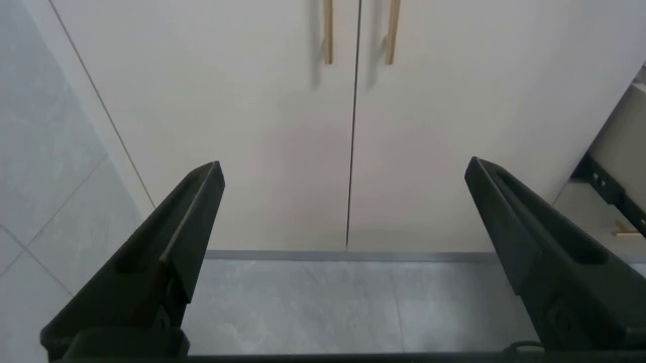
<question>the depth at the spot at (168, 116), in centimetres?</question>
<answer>51.8 centimetres</answer>
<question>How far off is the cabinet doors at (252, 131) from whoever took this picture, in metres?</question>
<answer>0.534 metres</answer>
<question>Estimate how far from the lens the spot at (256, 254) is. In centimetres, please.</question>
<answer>83.7 centimetres</answer>
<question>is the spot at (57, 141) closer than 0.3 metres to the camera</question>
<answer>nope</answer>
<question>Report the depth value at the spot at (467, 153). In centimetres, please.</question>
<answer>55.3 centimetres</answer>
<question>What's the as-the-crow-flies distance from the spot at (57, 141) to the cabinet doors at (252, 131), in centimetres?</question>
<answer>28.5 centimetres</answer>
